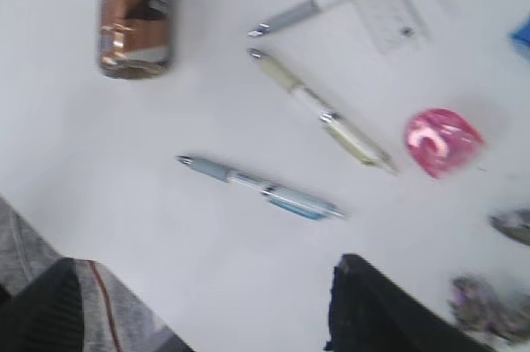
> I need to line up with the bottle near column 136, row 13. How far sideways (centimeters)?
4.7 centimeters left
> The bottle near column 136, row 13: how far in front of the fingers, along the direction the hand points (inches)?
12.3 inches
